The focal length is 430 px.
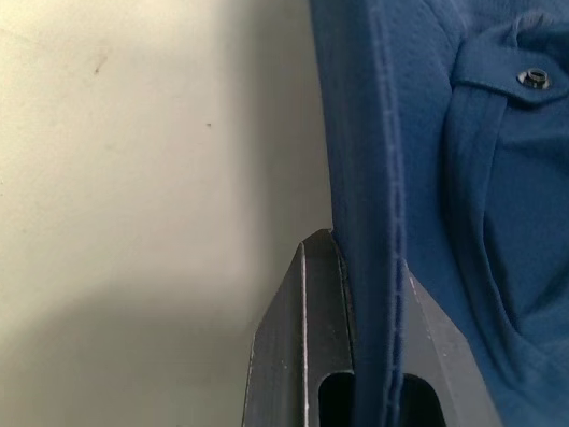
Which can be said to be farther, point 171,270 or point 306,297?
point 171,270

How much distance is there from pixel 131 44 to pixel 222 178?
37mm

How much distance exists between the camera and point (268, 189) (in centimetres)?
10.6

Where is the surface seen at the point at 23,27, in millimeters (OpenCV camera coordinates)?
(-56, -40, 90)

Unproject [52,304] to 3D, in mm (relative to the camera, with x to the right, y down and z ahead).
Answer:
(-51, 20, 92)

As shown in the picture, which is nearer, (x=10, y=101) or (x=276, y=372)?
(x=276, y=372)

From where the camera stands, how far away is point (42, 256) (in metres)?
0.092

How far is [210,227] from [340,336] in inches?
1.89

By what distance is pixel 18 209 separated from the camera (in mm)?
90

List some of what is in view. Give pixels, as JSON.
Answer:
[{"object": "brim", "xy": [372, 174]}]

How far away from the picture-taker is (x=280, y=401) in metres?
0.057

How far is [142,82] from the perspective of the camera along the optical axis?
99 mm

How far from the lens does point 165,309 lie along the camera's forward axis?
0.098 meters

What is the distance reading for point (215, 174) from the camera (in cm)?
10.3

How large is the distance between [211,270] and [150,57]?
52 millimetres

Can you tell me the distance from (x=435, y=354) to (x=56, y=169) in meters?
0.084

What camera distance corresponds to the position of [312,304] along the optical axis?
0.226 ft
